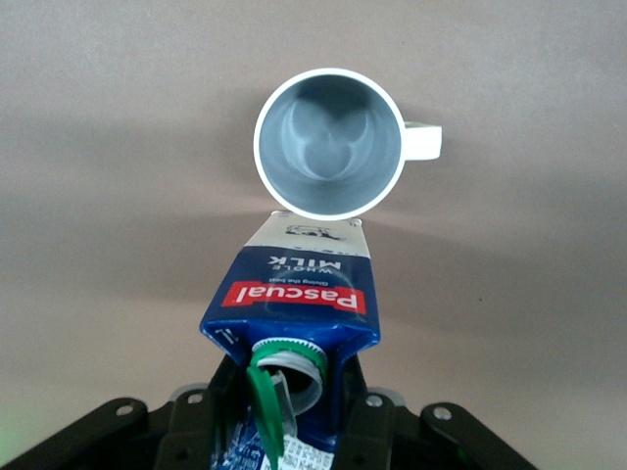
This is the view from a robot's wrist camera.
which is deeper the dark blue milk carton @ (295, 295) or the cup @ (328, 142) -> The cup, by depth.
what is distance of the spot at (336, 329) to the camera
Measure in centimetres. -> About 13.9 cm.
How far away from the viewer does the spot at (148, 265) sit, in centimetres? -> 33.8 cm from the camera.
Distance of the spot at (338, 58) from the lens, in centimetres? -> Maybe 27.7 cm.
What is the direct line distance between the dark blue milk carton @ (295, 295) and the spot at (336, 329), in centimetres? -> About 2.6 cm, straight-line.
What is the depth value of the spot at (224, 231), in centimetres? -> The depth is 32.5 cm.
I'm checking: the spot at (48, 257) further than 17 cm from the camera? -> yes
Distance of the spot at (232, 345) from the lens, in centimetres? -> Depth: 14.2 cm.
